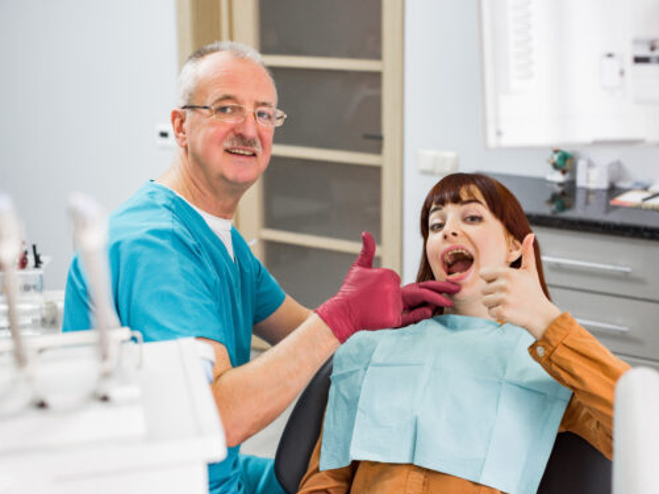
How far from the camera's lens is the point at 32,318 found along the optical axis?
6.68ft

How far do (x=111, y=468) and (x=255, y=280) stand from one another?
1.16 m

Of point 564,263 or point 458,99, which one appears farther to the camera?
point 458,99

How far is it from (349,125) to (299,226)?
533mm

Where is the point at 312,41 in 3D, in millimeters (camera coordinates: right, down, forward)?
(-72, -873, 3856)

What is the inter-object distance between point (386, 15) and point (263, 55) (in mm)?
638

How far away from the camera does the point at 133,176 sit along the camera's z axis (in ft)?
14.2

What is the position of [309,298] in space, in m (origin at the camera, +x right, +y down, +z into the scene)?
(-0.09, 0.24, 4.16)

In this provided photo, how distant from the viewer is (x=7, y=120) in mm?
4606

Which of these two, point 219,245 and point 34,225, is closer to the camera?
point 219,245

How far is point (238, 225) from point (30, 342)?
3295 millimetres

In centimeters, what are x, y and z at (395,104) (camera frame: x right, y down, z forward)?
(26, -57, 365)

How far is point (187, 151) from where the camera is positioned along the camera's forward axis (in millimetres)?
1835

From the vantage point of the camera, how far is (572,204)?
9.98 ft

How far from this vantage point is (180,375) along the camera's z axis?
87cm

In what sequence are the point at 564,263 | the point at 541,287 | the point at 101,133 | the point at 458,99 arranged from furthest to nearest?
1. the point at 101,133
2. the point at 458,99
3. the point at 564,263
4. the point at 541,287

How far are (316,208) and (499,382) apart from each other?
2.47m

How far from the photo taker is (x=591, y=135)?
3.52 ft

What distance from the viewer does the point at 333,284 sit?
4.05 m

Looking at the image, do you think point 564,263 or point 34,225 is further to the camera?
point 34,225

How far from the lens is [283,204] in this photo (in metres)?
4.08

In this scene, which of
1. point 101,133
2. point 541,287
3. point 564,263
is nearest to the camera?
point 541,287

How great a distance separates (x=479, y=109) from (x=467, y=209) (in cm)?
183
